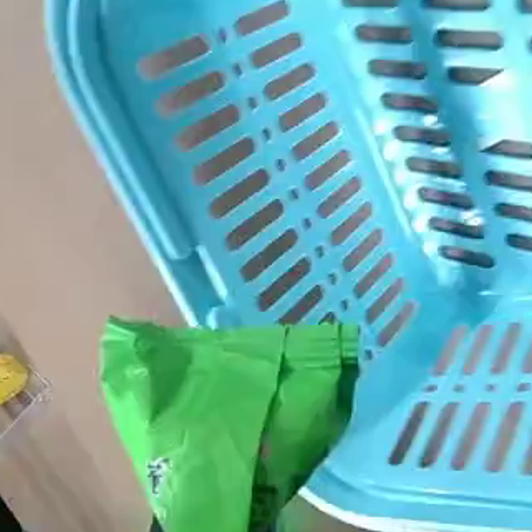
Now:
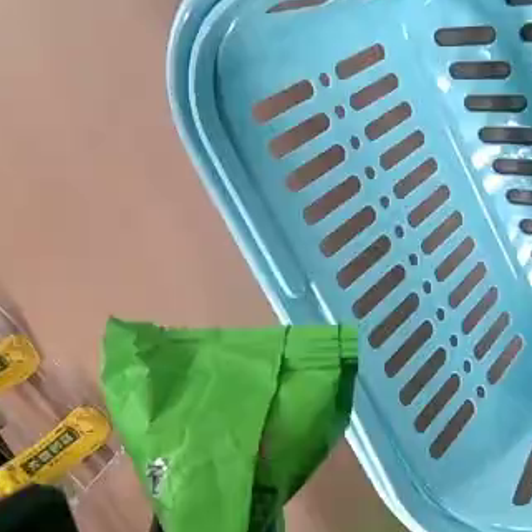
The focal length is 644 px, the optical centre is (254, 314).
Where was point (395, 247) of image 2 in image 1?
[289, 211]
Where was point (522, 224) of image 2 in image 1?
[419, 192]
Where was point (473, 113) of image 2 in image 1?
[376, 78]
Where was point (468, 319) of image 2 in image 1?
[361, 283]
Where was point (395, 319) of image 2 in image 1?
[285, 282]
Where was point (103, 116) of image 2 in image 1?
[12, 54]
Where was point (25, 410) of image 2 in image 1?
out of view
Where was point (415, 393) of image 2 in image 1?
hidden
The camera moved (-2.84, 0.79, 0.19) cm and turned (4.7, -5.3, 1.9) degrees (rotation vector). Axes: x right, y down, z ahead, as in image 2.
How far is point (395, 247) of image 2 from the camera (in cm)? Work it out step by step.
In image 1: (289, 211)
Lens distortion: small
Without the rotation = (289, 211) rotated by (-4.7, 5.3, -1.9) degrees = (346, 262)
Shift in x = 346 - 395 = -49 px
Pixels from centre = 346 - 254 = 92 px
Depth = (focal length * move right - pixels from centre * move ahead) / shift = (644 * (-2.84) - 92 * 0.19) / (-49) = (-1828.96 - 17.48) / (-49) = -1846.44 / (-49) = 37.7 cm
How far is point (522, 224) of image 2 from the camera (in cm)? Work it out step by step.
In image 1: (419, 192)
Lens distortion: small
Without the rotation = (419, 192) rotated by (-4.7, 5.3, -1.9) degrees = (478, 237)
Shift in x = 478 - 522 = -44 px
Pixels from centre = 478 - 254 = 224 px
Depth = (focal length * move right - pixels from centre * move ahead) / shift = (644 * (-2.84) - 224 * 0.19) / (-44) = (-1828.96 - 42.56) / (-44) = -1871.52 / (-44) = 42.5 cm
